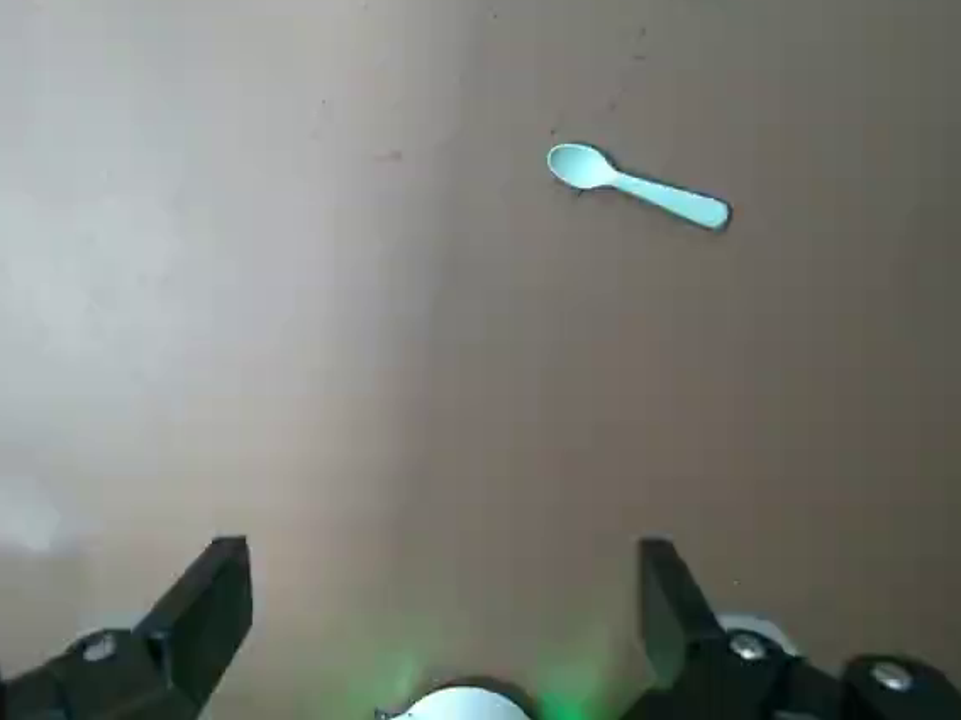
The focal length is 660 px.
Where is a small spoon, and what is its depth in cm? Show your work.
Pixel: (578, 165)
Endpoints: (548, 155), (729, 216)
Size in the image = √((729 - 548)² + (216 - 155)²) = 191 px
True size ≈ 15.8 cm
Depth = focal length · true size / size in the image = 660 · 15.8 / 191 = 54.6 cm
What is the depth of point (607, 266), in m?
0.558
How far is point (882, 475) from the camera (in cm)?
59.2
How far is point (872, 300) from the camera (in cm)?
55.6
